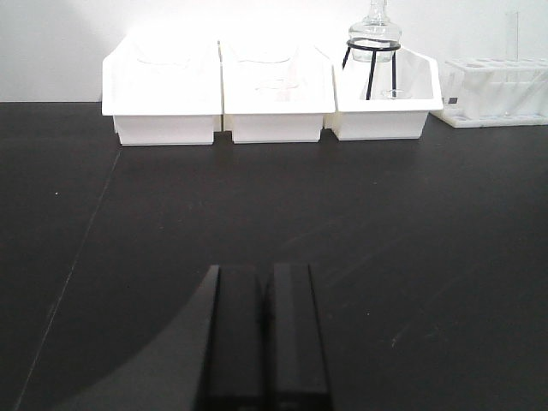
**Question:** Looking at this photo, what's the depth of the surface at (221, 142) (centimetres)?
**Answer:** The depth is 62.3 centimetres.

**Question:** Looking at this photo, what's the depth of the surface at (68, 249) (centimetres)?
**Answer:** The depth is 39.1 centimetres.

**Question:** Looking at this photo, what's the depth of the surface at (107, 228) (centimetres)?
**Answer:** The depth is 42.2 centimetres.

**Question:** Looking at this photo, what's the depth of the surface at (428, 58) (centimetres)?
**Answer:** The depth is 64.0 centimetres.

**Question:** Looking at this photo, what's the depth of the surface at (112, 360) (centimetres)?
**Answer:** The depth is 28.8 centimetres.

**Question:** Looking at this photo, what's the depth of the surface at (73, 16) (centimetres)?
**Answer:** The depth is 69.7 centimetres.

